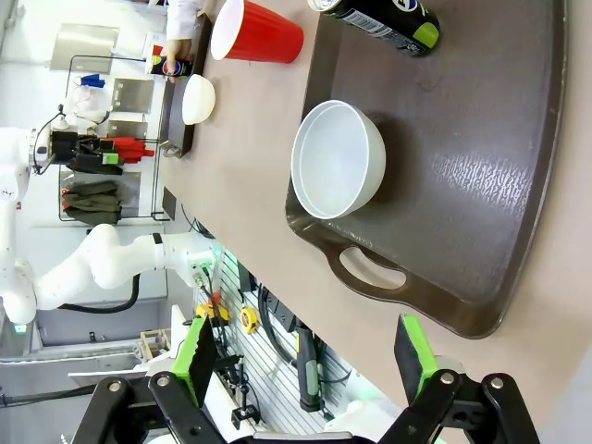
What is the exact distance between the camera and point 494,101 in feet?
0.723

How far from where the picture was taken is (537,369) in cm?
19.5

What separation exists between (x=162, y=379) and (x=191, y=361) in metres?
0.015

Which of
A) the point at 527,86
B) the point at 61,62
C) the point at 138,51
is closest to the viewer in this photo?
the point at 527,86

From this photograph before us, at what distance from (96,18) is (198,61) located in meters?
3.412

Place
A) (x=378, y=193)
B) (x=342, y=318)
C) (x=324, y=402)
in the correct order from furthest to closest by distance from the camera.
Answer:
(x=324, y=402) > (x=342, y=318) > (x=378, y=193)

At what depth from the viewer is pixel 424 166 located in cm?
28.2

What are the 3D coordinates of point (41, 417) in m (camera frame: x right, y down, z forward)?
(-2.776, 2.049, 2.434)

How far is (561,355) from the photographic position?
0.591ft

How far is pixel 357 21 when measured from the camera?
21.8cm

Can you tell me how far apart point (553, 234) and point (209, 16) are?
87.5cm

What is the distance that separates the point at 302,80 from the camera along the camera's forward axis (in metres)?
0.427

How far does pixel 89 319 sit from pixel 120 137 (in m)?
2.369

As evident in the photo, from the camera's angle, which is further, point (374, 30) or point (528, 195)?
point (374, 30)

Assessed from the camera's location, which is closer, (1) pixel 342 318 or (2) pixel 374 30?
(2) pixel 374 30

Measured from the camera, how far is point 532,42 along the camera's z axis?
0.184 m

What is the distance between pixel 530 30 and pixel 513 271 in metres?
0.189

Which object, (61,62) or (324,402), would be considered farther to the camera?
(61,62)

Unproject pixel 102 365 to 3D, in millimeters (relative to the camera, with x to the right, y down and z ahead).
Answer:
(-2311, 1626, 3284)

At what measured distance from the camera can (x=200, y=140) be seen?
76.0 cm

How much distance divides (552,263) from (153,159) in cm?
433.3

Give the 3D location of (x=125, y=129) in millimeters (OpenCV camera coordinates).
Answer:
(-2035, -1177, 3507)

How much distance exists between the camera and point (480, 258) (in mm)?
242
